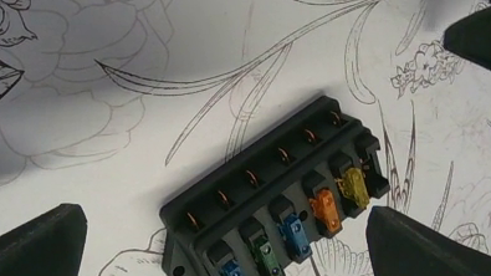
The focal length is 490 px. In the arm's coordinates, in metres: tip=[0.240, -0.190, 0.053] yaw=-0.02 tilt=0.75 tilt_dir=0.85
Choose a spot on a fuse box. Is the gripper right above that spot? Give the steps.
Fuse box: at (272, 210)
Spot straight below the gripper: (149, 167)
Offset right in the picture ≈ 0.038 m
Offset up in the picture ≈ -0.016 m
Picture right, in the arm's axes = (cos(yaw), sin(yaw)) = (cos(-0.02), sin(-0.02)) = (1.000, -0.020)
Picture up, in the arm's axes = (-sin(yaw), cos(yaw)) = (0.020, 1.000)
Move = offset right * picture right + offset up * picture up = 0.038 * (1.000, -0.020) + (-0.016) * (0.020, 1.000) = (0.038, -0.017) m
Target = tip + move = (0.240, -0.190) + (0.038, -0.017) = (0.278, -0.207) m
Distance to move = sqrt(0.038^2 + (-0.017)^2) = 0.042 m
Lined up (within 0.02 m)? 0.042 >= 0.02, so no
